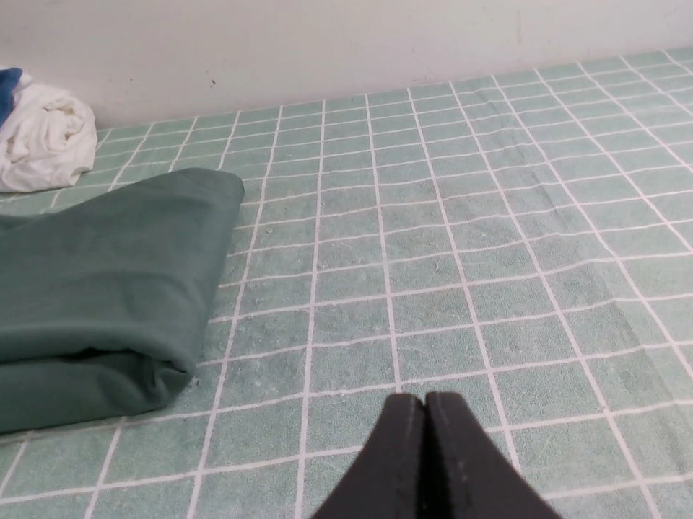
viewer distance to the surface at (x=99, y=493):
0.308 m
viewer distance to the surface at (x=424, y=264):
0.424 m
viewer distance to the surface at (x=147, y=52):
0.730 m
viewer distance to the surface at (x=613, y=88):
0.643 m
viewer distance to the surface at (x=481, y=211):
0.474 m
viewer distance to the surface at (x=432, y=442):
0.095 m
